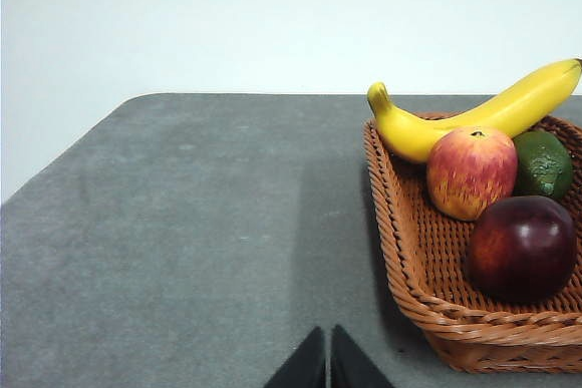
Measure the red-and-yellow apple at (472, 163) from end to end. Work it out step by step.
Actual size ≈ 7.4 cm
Edges: (472, 126), (472, 220)
Size in pixels = 220 - 126 = 94 px
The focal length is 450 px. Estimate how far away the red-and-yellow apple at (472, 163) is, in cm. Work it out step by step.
Depth = focal length * actual size / size in pixels = 450 * 7.4 / 94 = 35.4 cm
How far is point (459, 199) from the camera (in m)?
0.354
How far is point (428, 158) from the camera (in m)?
0.375
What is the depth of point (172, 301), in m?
0.306
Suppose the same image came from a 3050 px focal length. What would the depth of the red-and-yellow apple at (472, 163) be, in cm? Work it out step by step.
Depth = focal length * actual size / size in pixels = 3050 * 7.4 / 94 = 240.1 cm
